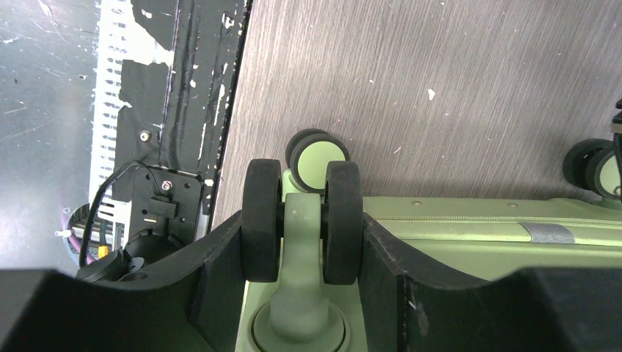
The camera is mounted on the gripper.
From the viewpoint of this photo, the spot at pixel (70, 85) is 12.0 in away.
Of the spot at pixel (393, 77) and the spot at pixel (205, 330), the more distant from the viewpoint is the spot at pixel (393, 77).
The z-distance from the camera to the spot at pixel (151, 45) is 11.7 in.
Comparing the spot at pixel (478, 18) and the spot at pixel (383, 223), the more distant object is the spot at pixel (478, 18).
